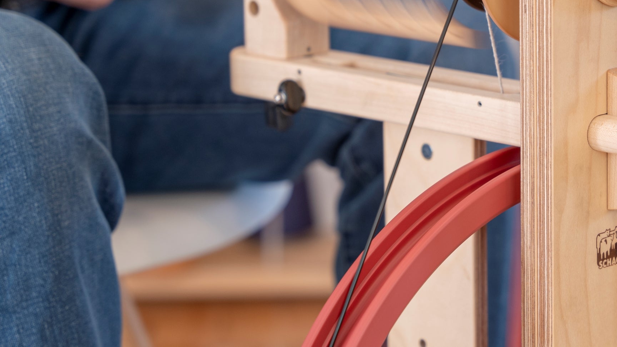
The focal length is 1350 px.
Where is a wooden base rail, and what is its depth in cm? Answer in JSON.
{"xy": [388, 93], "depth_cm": 80.7}
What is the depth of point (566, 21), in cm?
71.1
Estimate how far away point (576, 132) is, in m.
0.73
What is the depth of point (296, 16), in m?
0.88
